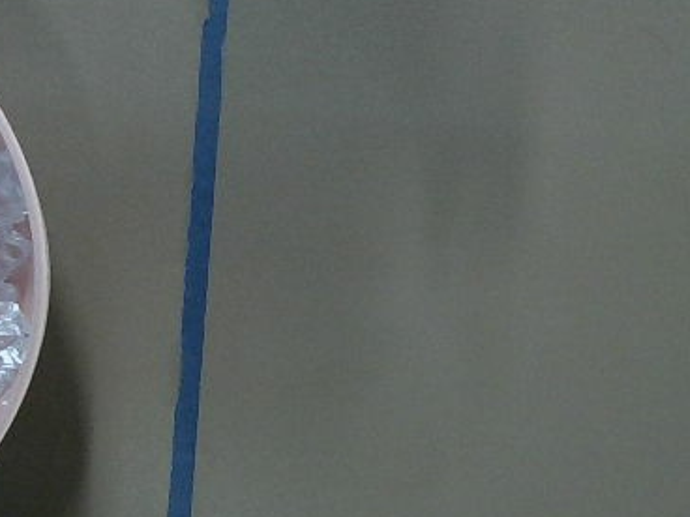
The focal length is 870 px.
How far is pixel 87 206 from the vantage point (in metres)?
0.358

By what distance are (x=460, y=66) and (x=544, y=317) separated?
0.112 m

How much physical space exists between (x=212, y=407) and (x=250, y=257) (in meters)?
0.066

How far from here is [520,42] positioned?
378mm

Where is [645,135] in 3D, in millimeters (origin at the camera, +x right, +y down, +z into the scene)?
(125, -51, 384)

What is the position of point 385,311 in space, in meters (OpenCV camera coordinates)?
(0.017, 0.023, 0.372)

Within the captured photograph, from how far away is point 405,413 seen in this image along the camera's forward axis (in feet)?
1.224

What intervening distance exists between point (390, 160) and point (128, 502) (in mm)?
184

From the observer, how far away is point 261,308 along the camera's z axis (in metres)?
0.366

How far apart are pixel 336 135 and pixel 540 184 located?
0.088 metres

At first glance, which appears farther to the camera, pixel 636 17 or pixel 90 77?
pixel 636 17

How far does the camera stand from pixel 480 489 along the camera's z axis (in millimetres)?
376

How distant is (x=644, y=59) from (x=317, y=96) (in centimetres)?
13.7

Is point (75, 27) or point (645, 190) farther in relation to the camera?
point (645, 190)

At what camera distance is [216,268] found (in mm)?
364

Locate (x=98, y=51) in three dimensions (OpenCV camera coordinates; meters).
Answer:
(-0.103, -0.087, 0.359)

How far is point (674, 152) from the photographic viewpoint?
385mm

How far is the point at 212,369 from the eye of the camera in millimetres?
364

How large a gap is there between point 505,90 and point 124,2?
163 millimetres

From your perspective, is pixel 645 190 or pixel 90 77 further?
pixel 645 190

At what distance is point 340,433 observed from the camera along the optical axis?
0.370 m
